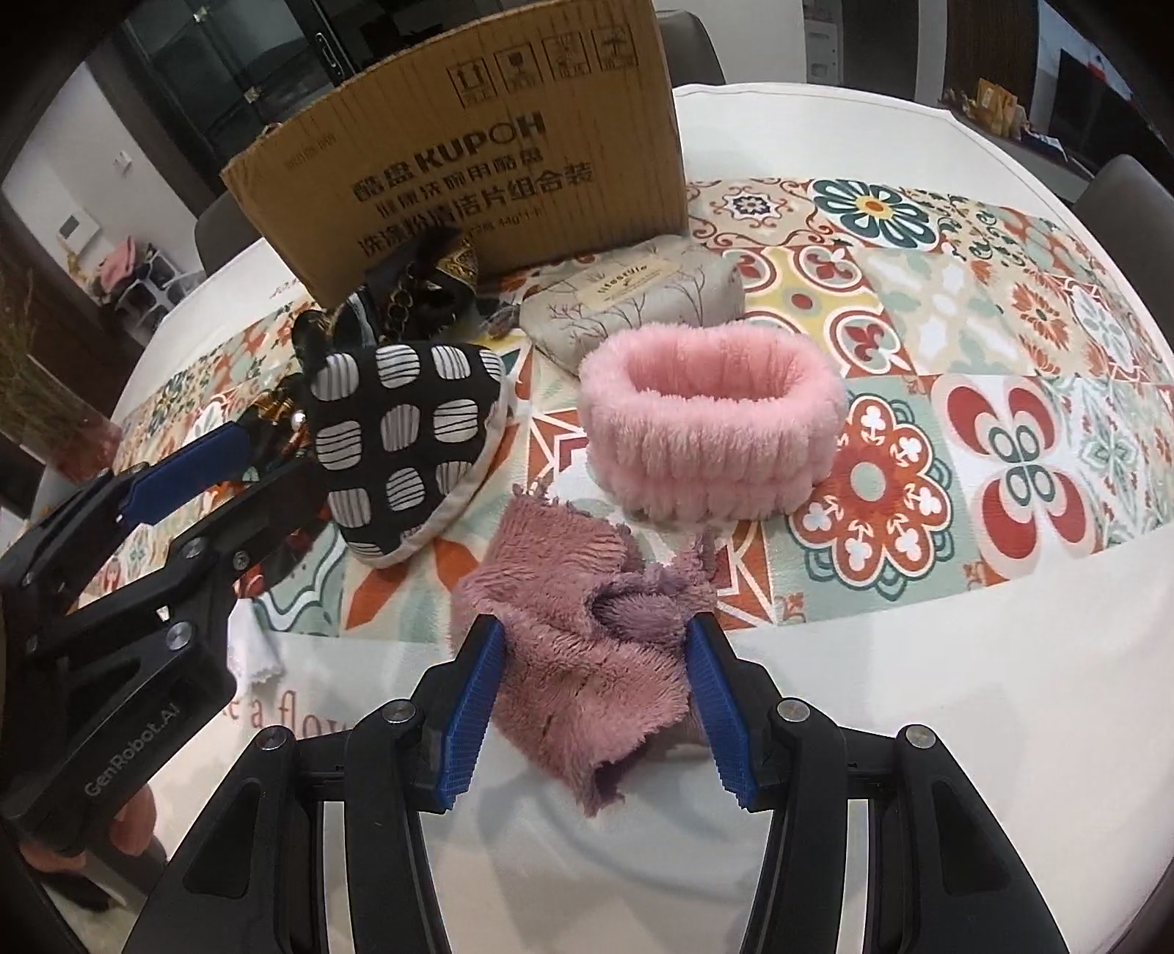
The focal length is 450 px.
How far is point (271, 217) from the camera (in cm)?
16.0
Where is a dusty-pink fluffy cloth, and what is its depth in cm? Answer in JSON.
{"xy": [593, 680], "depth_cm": 11.3}
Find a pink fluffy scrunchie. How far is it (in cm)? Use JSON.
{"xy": [723, 422], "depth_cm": 11.8}
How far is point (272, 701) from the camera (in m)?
0.170
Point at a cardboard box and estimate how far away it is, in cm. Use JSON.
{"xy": [527, 127], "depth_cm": 15.3}
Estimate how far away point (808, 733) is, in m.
0.068
